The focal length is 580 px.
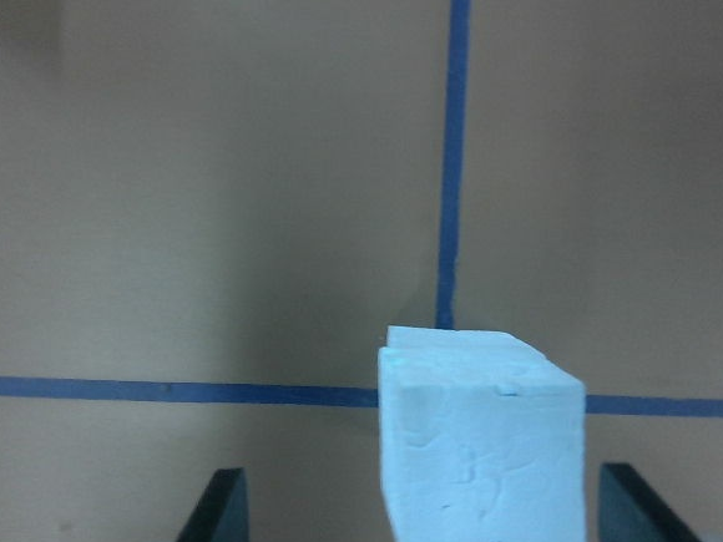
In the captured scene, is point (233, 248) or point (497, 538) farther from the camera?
point (233, 248)

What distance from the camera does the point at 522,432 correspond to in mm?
202

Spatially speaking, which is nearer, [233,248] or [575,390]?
[575,390]

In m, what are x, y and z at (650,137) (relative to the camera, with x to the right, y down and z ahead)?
(0.147, -0.068, 0.292)

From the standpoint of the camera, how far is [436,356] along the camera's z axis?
0.772 feet

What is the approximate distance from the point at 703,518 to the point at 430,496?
0.202 m

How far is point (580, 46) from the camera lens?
0.287 metres

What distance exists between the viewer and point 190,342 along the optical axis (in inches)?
11.51

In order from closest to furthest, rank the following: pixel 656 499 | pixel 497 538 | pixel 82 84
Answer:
pixel 656 499 → pixel 497 538 → pixel 82 84

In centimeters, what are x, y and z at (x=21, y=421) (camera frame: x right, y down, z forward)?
(-17.0, 7.6, 29.2)

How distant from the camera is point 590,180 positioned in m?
0.292

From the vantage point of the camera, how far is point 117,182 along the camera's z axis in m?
0.286

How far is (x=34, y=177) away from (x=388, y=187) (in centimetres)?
17.3

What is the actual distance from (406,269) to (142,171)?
5.47 inches

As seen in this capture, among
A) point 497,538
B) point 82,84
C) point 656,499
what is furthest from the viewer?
point 82,84

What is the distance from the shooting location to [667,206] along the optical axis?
0.966ft

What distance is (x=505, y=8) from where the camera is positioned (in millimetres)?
284

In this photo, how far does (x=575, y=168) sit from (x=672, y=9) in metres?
0.093

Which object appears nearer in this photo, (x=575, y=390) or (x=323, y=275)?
(x=575, y=390)

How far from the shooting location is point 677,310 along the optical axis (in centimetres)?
29.9

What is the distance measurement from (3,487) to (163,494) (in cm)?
8.0

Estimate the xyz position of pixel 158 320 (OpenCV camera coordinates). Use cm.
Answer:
(-10.1, 2.5, 29.1)

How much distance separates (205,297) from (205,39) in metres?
0.126
